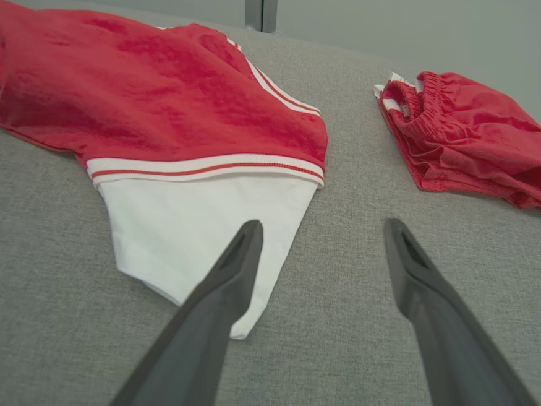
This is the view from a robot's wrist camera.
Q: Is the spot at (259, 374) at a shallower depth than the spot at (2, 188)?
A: yes
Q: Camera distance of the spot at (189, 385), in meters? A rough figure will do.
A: Somewhere near 0.06 meters.
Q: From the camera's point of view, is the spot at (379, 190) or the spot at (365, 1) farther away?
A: The spot at (365, 1), by depth.
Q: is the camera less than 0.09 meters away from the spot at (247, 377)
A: no
